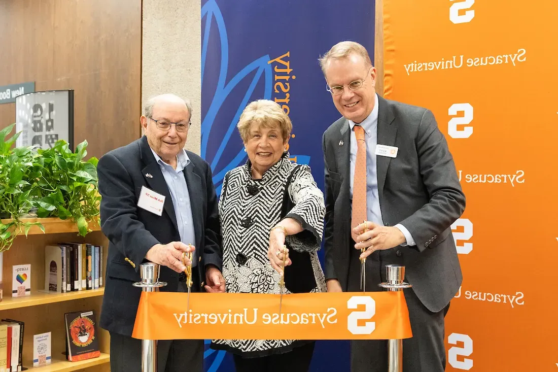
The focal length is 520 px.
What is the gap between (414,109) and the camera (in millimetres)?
2119

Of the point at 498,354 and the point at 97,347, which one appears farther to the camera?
the point at 97,347

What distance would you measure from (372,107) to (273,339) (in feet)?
3.30

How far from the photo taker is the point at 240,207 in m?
2.21

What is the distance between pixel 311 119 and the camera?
326 cm

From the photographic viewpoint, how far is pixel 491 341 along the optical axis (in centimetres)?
296

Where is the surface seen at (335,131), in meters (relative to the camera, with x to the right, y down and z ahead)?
(0.25, -0.24, 2.29)

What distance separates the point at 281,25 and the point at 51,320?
2426 mm

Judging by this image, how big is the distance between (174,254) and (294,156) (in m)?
1.68

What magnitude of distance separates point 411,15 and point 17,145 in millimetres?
4470

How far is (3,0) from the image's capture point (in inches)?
270

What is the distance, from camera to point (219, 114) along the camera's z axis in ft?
11.4

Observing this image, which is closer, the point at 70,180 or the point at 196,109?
the point at 70,180

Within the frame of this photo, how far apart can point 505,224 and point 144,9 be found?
3.34 m

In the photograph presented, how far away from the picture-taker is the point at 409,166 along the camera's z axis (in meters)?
2.05

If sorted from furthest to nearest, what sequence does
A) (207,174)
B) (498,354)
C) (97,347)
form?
(97,347) → (498,354) → (207,174)

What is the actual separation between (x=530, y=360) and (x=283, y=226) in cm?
189

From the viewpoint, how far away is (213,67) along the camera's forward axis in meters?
3.48

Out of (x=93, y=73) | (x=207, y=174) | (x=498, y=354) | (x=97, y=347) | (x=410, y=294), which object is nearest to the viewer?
(x=410, y=294)

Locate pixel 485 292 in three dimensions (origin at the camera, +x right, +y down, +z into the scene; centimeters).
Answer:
(118, 61, 298)

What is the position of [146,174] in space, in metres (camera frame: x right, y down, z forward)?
(-0.55, -0.05, 2.17)

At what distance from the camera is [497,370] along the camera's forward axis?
295cm

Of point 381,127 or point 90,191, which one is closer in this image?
point 381,127
